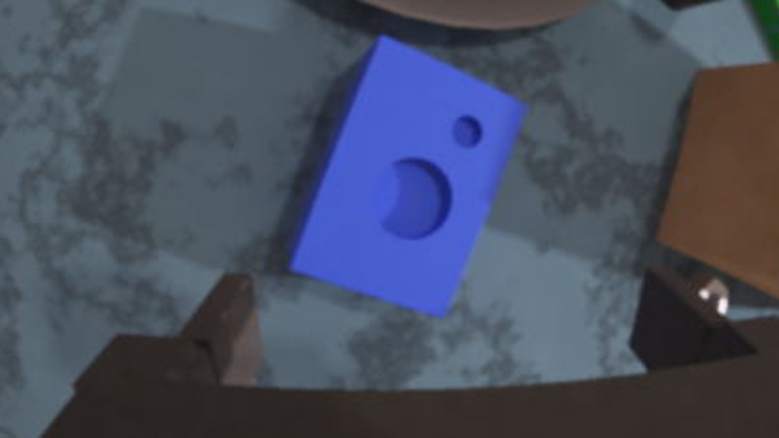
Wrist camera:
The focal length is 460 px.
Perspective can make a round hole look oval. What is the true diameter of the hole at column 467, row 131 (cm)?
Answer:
1.1
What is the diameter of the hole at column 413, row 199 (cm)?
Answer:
2.8
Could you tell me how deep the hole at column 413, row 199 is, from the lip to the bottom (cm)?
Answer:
0.7
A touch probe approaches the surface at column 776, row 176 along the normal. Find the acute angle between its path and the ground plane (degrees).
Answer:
0
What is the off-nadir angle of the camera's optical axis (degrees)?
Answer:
15
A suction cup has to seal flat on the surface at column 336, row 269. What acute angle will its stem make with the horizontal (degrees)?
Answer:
90
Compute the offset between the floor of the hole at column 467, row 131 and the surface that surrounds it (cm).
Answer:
0.5
